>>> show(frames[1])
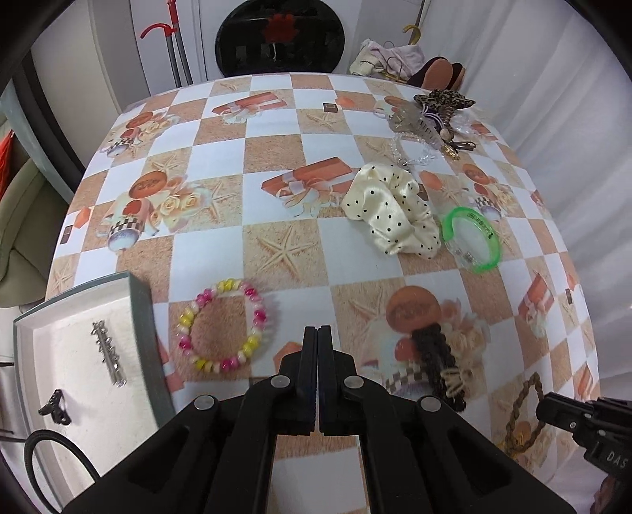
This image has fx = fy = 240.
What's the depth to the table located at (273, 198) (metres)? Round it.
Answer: 0.22m
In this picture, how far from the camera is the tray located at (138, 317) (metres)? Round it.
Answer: 0.14m
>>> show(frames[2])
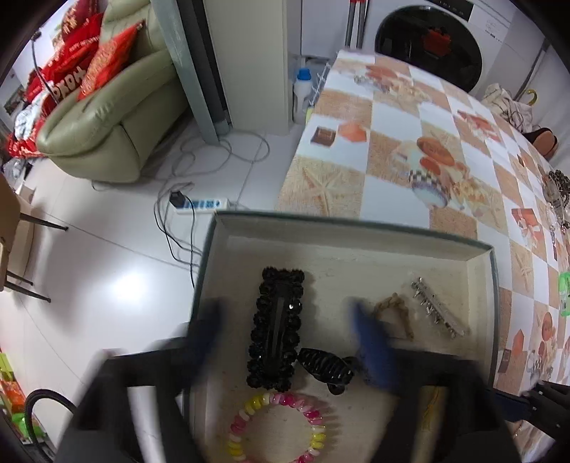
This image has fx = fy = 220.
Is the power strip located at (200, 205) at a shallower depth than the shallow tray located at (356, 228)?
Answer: nope
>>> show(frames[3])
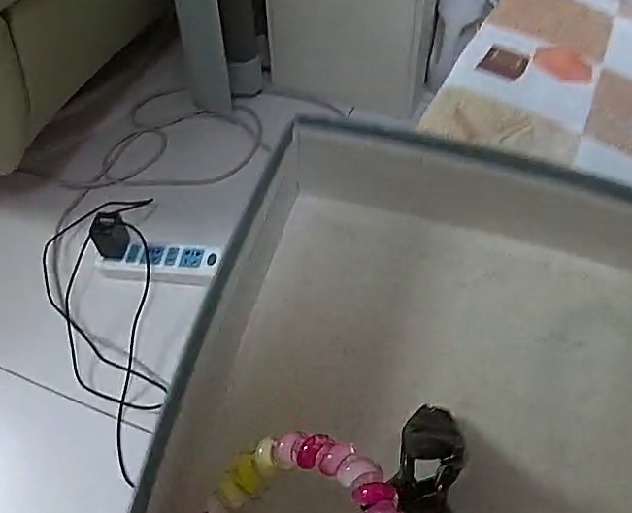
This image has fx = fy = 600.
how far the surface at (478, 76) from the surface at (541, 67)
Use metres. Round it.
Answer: 0.04m
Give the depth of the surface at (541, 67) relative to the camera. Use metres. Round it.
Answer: 0.27m
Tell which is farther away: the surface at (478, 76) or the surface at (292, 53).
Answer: the surface at (292, 53)
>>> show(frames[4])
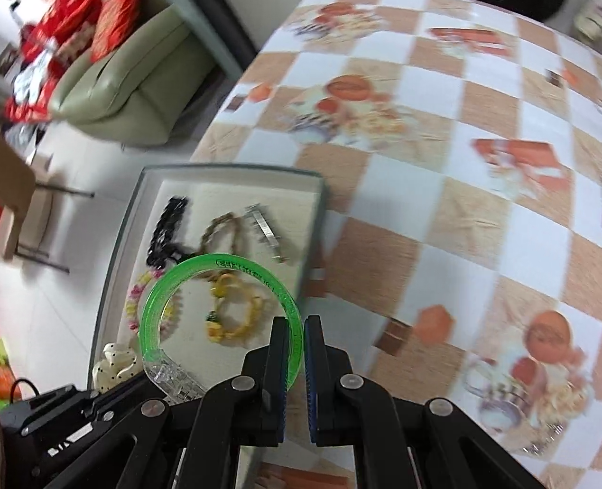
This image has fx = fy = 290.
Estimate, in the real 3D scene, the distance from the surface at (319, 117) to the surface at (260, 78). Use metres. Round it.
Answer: 0.11m
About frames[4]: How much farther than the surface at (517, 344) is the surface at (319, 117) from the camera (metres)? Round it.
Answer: 0.11m
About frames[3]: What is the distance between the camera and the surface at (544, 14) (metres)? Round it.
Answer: 0.30m
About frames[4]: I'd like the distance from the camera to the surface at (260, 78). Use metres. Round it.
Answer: 0.32m
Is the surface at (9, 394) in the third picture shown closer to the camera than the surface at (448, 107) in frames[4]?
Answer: nope
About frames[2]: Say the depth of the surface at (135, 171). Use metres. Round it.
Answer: 0.66m
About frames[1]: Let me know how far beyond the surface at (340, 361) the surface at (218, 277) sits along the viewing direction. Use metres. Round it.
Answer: 0.09m
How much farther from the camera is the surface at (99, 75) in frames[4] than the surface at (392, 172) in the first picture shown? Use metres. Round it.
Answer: 0.52m
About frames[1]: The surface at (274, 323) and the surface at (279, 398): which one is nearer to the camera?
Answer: the surface at (279, 398)
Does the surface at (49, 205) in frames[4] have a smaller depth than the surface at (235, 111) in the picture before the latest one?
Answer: nope
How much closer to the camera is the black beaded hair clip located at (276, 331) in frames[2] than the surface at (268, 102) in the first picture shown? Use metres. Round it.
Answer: 0.16m
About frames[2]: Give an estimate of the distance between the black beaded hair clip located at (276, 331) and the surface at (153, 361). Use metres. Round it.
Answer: 0.08m
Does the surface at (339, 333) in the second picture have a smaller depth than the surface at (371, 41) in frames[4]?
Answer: yep
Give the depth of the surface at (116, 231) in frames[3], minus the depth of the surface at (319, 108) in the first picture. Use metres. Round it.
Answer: 0.58m
